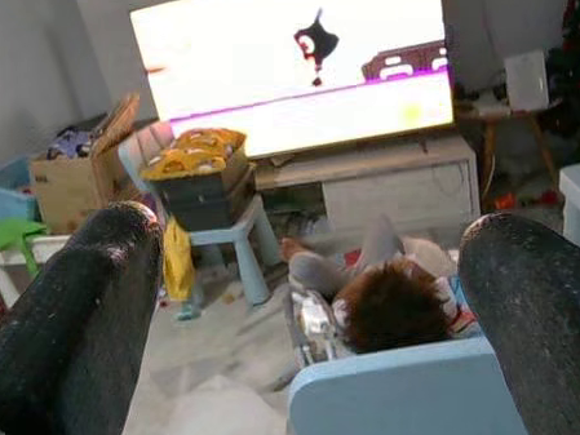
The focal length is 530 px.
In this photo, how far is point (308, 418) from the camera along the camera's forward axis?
1.605 feet

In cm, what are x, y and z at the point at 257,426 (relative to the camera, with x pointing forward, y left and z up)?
(129.9, 7.9, -50.1)

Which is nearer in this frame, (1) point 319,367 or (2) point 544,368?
(2) point 544,368

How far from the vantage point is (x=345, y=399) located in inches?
18.88

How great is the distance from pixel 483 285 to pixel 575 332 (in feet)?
0.078

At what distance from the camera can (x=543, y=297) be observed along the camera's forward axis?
0.076m

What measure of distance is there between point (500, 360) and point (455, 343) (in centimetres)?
39.6

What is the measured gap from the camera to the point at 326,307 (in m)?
1.245

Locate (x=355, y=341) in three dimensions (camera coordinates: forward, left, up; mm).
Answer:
(974, -119, -223)

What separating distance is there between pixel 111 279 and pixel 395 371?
1.406 ft

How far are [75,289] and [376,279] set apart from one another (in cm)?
95.1

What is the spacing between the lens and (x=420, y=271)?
48.22 inches

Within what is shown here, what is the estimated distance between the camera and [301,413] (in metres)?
0.489

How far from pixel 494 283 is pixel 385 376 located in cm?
40.5

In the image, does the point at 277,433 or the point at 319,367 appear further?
the point at 277,433

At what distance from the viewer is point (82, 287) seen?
0.070 metres

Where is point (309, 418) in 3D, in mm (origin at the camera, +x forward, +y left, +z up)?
(489, -17, -181)

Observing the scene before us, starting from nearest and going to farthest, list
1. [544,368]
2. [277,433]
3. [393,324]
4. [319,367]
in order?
[544,368] → [319,367] → [393,324] → [277,433]

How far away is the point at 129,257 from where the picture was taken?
8.1cm

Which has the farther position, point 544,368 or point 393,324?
point 393,324

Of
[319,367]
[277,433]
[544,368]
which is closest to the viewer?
[544,368]

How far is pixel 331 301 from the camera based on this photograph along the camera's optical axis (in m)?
1.309
